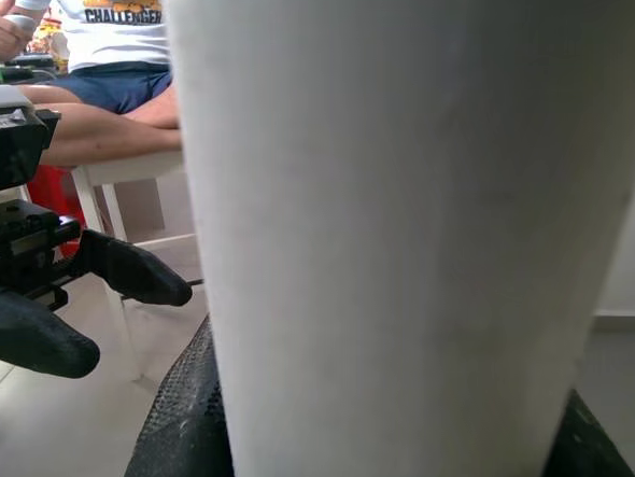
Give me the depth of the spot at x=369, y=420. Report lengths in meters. 0.066 meters.
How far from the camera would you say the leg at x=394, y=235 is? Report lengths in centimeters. 5.6 centimeters.
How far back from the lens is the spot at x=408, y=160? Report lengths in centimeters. 5.4 centimeters.
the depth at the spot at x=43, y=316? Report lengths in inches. 8.0 inches.
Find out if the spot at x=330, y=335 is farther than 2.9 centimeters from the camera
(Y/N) Y.
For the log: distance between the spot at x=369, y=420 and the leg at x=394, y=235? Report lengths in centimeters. 3.0 centimeters.
